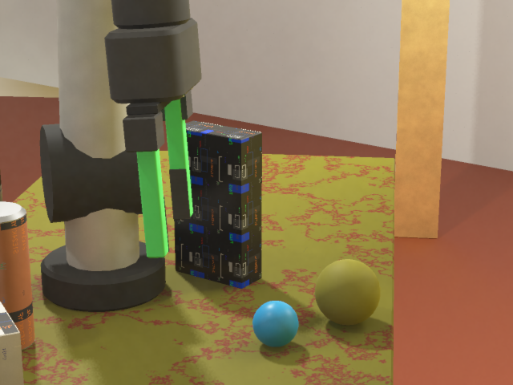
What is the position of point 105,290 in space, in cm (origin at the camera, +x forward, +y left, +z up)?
(106.9, 15.0, -9.8)

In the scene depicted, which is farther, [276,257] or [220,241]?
[276,257]

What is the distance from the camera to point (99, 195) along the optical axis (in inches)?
41.62

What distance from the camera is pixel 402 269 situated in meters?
3.22

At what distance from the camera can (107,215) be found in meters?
1.07

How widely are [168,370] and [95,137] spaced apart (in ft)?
0.79

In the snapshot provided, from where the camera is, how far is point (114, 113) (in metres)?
1.03

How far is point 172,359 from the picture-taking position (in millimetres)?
977

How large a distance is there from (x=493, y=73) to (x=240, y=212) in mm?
3238

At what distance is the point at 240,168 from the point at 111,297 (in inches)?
7.23

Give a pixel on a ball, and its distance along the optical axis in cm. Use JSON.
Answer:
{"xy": [275, 323], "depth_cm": 97.9}

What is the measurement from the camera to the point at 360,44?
4517 millimetres

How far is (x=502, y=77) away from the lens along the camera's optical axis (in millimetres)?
4151

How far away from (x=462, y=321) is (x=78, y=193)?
1.98m

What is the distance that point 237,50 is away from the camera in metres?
4.93

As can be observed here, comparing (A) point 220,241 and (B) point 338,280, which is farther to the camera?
(A) point 220,241

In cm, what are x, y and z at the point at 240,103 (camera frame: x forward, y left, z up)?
(499.9, 7.7, 41.6)

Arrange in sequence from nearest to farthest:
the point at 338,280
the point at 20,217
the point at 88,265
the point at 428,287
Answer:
the point at 20,217 → the point at 338,280 → the point at 88,265 → the point at 428,287
